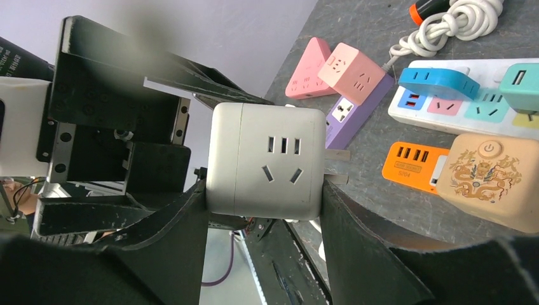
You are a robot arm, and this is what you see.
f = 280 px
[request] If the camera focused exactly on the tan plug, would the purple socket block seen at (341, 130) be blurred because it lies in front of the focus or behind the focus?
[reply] behind the focus
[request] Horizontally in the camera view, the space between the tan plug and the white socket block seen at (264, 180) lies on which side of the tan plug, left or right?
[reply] left
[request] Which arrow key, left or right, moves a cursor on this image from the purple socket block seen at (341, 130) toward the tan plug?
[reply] right
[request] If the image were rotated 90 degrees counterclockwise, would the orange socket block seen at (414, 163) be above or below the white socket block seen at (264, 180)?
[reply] above
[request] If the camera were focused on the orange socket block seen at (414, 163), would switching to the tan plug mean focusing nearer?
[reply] yes
